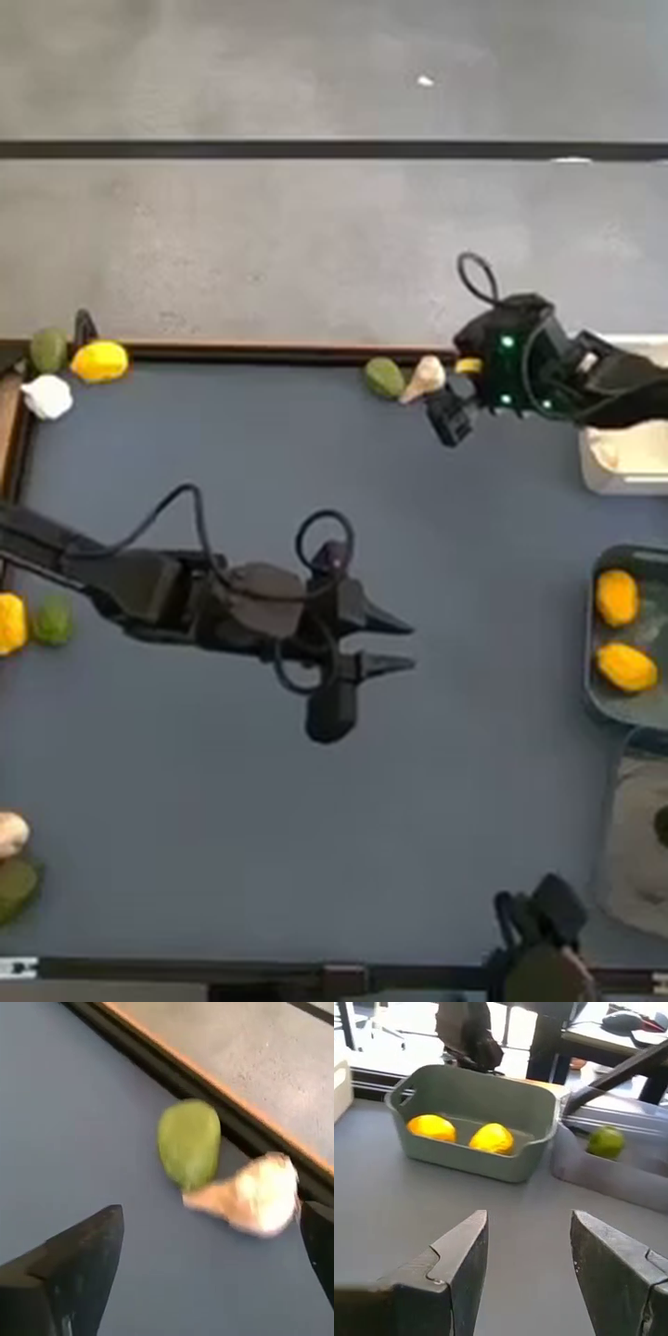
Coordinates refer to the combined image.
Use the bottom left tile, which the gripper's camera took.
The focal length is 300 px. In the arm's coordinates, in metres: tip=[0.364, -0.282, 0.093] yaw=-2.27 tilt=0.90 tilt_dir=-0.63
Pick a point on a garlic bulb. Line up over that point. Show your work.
Garlic bulb: pixel (255, 1195)
Spot straight below the gripper: (208, 1274)
Gap right in the image ≈ 0.029 m
Gap up in the image ≈ 0.036 m
Image right, in the arm's axes = (cos(yaw), sin(yaw)) = (cos(-2.27), sin(-2.27)) = (-0.644, -0.765)
Image up, in the arm's axes = (-sin(yaw), cos(yaw)) = (0.765, -0.644)
Move = gap right · image right + gap up · image up = 0.029 · (-0.644, -0.765) + 0.036 · (0.765, -0.644) = (0.009, -0.045) m
New position = tip + move = (0.364, -0.282) + (0.009, -0.045) = (0.373, -0.327) m
Distance to move = √(0.009² + (-0.045)²) = 0.046 m
Lined up to begin with (within 0.02 m)? 0.046 ≥ 0.02, so no
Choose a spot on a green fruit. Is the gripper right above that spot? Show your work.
Green fruit: pixel (190, 1142)
Spot straight below the gripper: (208, 1274)
Gap right in the image ≈ -0.007 m
Gap up in the image ≈ 0.075 m
Image right, in the arm's axes = (cos(yaw), sin(yaw)) = (cos(-2.27), sin(-2.27)) = (-0.644, -0.765)
Image up, in the arm's axes = (-sin(yaw), cos(yaw)) = (0.765, -0.644)
Move = gap right · image right + gap up · image up = -0.007 · (-0.644, -0.765) + 0.075 · (0.765, -0.644) = (0.062, -0.043) m
New position = tip + move = (0.364, -0.282) + (0.062, -0.043) = (0.426, -0.325) m
Distance to move = √(0.062² + (-0.043)²) = 0.075 m
Lined up (within 0.02 m)? 0.075 ≥ 0.02, so no
